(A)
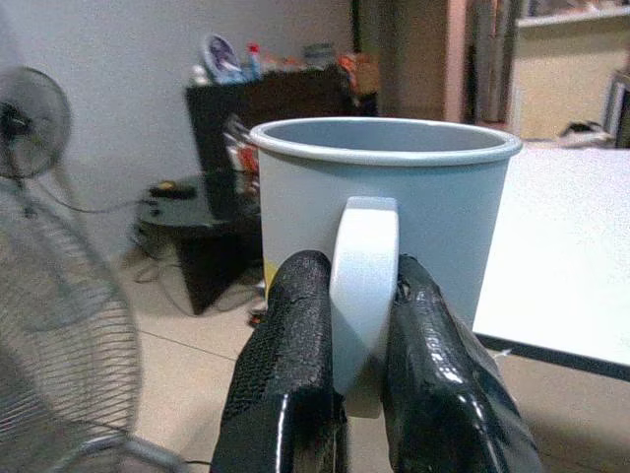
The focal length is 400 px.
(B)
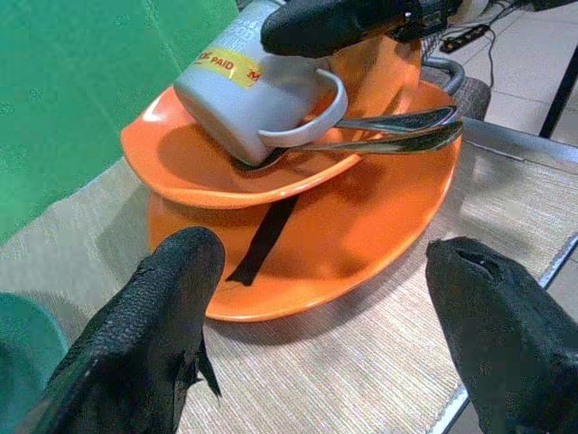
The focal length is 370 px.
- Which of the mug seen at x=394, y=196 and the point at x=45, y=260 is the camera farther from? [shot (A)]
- the point at x=45, y=260
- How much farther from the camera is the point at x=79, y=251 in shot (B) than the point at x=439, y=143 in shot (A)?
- 12.5 centimetres
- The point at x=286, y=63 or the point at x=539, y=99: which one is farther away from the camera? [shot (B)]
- the point at x=539, y=99
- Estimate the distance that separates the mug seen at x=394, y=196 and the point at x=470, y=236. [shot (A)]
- 3.1 centimetres
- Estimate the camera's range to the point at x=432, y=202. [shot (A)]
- 10.2 centimetres
